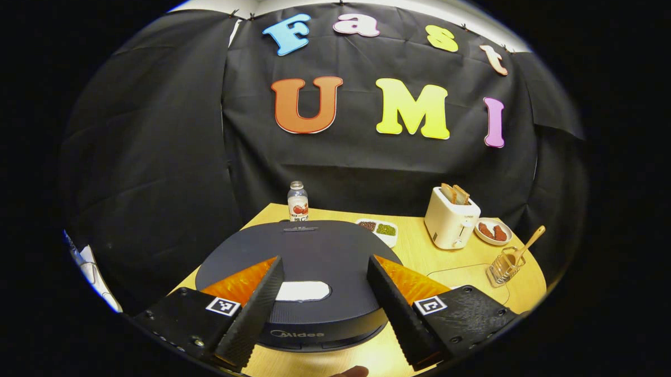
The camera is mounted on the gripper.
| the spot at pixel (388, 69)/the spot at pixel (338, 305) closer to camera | the spot at pixel (338, 305) |
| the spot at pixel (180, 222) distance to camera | 56.7 cm |
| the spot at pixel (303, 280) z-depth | 13.9 cm |
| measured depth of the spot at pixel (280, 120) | 72.0 cm |
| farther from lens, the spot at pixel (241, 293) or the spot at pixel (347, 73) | the spot at pixel (347, 73) |
